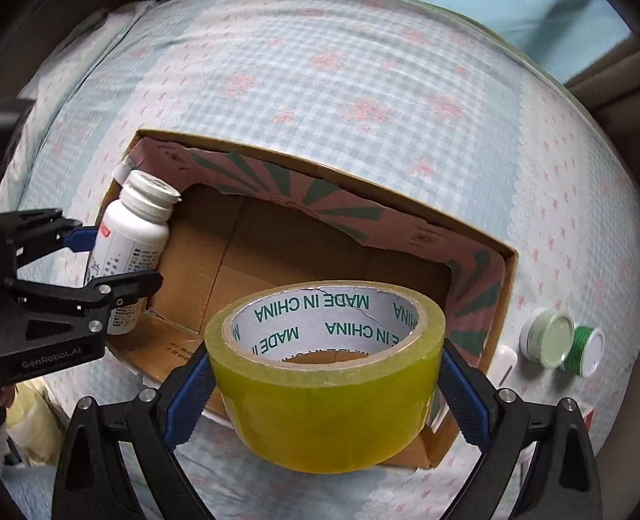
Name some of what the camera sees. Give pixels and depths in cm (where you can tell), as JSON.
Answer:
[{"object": "white lid", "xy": [586, 352]}, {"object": "small white case", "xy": [505, 362], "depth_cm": 18.7}, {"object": "pale green jar", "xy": [548, 339]}, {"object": "bottle", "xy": [129, 239], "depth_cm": 14.0}]

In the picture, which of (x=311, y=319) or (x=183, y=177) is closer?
(x=311, y=319)

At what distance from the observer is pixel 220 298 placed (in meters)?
0.24

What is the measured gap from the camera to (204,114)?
247mm

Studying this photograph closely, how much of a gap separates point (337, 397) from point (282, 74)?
305 mm

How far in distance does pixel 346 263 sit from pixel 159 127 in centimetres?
30.1

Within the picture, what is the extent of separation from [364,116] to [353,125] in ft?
0.05

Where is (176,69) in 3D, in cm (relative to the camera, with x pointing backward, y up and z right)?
(-26.8, 29.7, -22.5)

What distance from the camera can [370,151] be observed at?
217 millimetres

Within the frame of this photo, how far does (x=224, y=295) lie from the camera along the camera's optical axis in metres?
0.24

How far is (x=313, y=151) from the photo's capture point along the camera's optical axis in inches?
8.82

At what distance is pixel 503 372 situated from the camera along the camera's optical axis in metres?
0.19

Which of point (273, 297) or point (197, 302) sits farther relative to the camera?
point (197, 302)

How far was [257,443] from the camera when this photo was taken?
0.08 meters

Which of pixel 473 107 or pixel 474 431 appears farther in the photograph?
pixel 473 107

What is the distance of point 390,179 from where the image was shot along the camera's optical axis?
214 millimetres

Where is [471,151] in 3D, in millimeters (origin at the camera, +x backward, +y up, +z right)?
(-202, 106, 147)

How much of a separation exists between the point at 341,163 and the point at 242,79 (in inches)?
6.83
